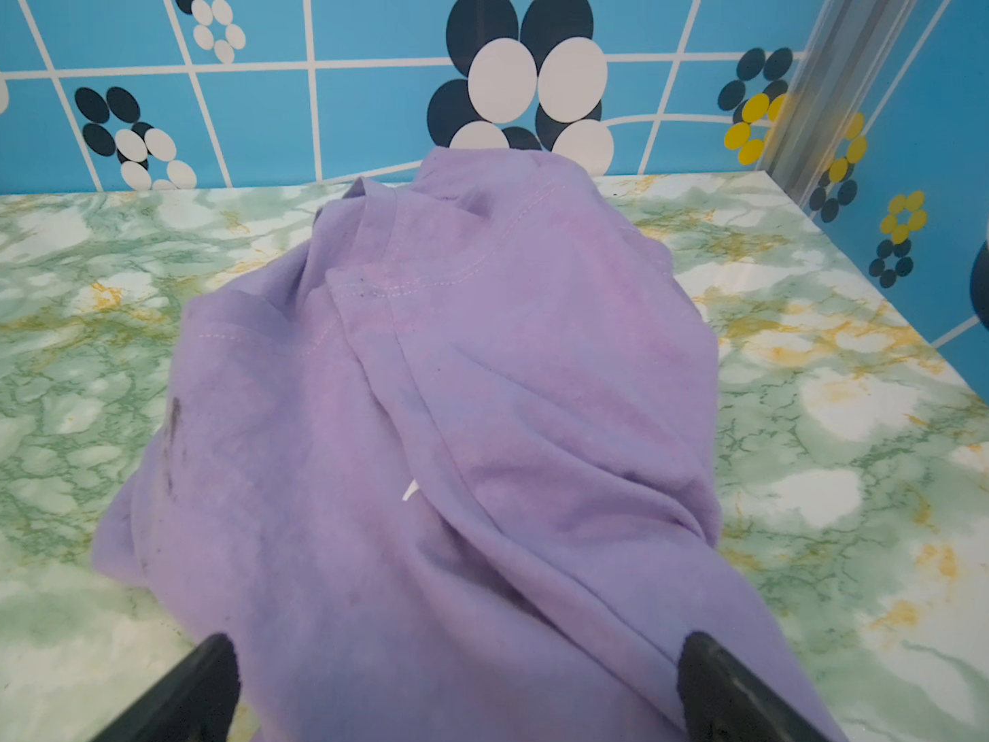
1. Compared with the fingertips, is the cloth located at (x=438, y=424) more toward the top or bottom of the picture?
Top.
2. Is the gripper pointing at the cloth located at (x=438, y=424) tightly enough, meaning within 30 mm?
Yes.
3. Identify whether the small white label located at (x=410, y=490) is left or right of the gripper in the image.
Left.
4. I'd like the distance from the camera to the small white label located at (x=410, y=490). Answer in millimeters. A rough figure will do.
142 mm.
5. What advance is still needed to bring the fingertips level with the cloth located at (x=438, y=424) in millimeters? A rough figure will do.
68 mm.
